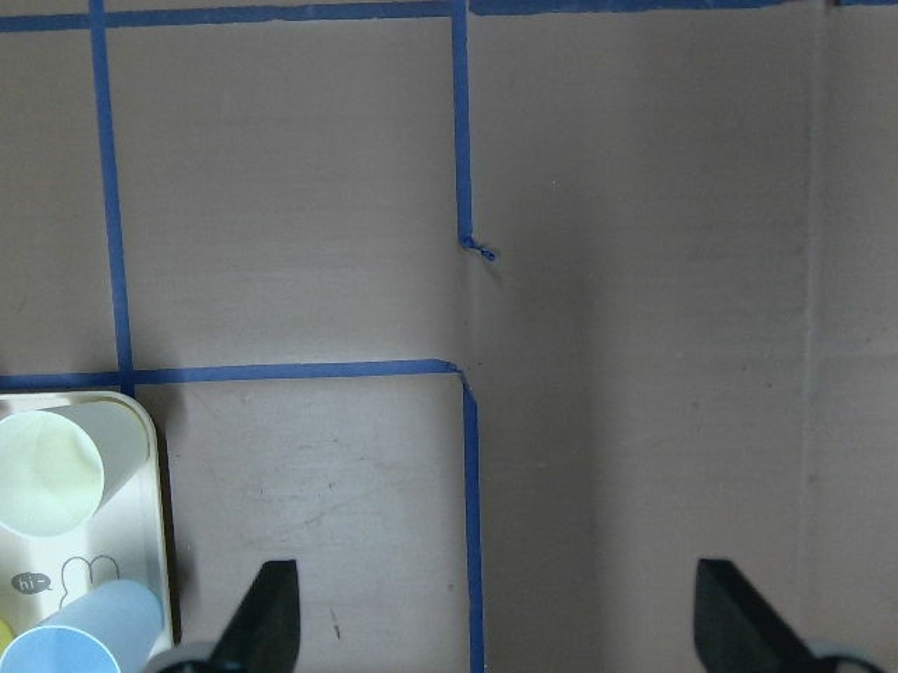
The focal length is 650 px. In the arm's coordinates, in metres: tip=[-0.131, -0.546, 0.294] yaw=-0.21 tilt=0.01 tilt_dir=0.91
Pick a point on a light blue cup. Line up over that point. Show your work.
Light blue cup: at (104, 631)
Going straight down, the gripper lands at: (468, 380)
Error right in the image ≈ -0.227 m
Error up in the image ≈ -0.144 m
Image right, in the arm's axes = (cos(yaw), sin(yaw)) = (cos(-0.21), sin(-0.21)) = (0.978, -0.208)
Image up, in the arm's axes = (-sin(yaw), cos(yaw)) = (0.208, 0.978)
Move = error right * image right + error up * image up = -0.227 * (0.978, -0.208) + (-0.144) * (0.208, 0.978) = (-0.252, -0.094) m
Goal = tip + move = (-0.131, -0.546) + (-0.252, -0.094) = (-0.383, -0.640) m
Length of the move = sqrt((-0.252)^2 + (-0.094)^2) = 0.269 m
Lined up before the move (within 0.02 m)? 0.269 >= 0.02, so no
